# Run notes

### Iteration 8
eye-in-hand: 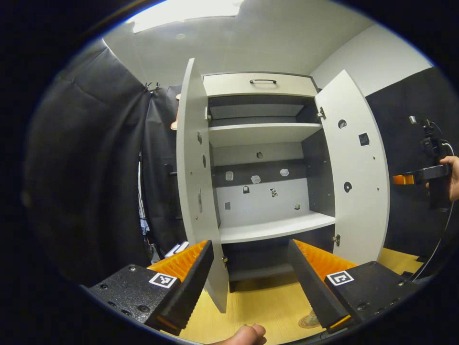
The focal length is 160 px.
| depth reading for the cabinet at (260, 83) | 543 millimetres |
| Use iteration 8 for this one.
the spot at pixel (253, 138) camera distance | 695 millimetres |

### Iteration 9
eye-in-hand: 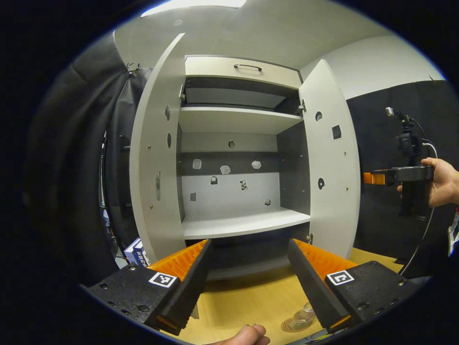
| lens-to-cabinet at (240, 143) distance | 738 millimetres |
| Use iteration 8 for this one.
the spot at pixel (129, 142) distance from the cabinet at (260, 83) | 722 millimetres |
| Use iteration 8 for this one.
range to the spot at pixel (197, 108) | 361 millimetres |
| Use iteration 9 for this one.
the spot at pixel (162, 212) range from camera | 245 millimetres |
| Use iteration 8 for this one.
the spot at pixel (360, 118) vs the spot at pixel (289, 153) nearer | the spot at pixel (360, 118) |
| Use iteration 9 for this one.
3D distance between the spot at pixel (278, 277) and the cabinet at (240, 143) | 743 millimetres |
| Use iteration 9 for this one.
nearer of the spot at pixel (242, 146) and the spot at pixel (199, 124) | the spot at pixel (199, 124) |
